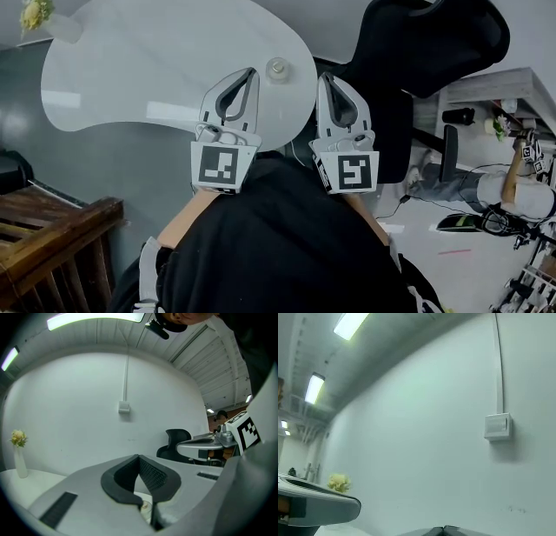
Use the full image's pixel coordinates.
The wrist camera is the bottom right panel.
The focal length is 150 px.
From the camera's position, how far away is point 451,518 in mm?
492

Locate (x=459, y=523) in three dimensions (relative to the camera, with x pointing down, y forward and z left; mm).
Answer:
(360, 462, -146)

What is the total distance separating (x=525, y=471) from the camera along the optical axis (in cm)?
37.8

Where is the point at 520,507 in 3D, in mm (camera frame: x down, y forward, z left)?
(245, 340, -305)

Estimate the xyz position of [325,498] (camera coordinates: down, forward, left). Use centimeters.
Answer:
(5.8, 11.1, 7.9)

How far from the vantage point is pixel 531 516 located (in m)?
0.305

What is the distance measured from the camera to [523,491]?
1.167ft

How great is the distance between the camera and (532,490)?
1.105ft

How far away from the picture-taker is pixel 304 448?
9.341 feet

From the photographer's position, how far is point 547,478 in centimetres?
32.0

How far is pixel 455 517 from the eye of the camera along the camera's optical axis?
0.484 m

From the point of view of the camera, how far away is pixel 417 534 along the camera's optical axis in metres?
0.086
